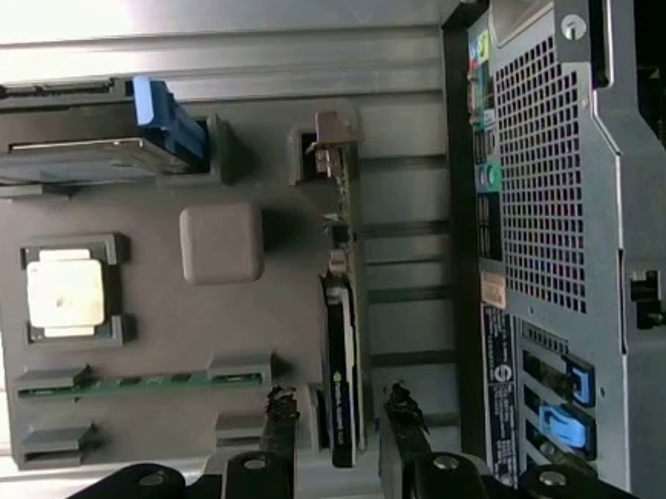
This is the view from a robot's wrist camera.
Question: Estimate the camera's range to the upright gpu near (343, 351). Reply in plain English.
Answer: From the lens, the upright gpu near (343, 351) is about 285 mm away.

Question: Estimate the camera's range to pixel (374, 380). Reply in plain English.
Answer: Pixel (374, 380) is at a depth of 370 mm.

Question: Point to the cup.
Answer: The camera can't see the cup from here.

Question: What's the z-distance of pixel (261, 100) from the camera? Reply in plain English.
Answer: The distance from the camera to pixel (261, 100) is 356 mm.

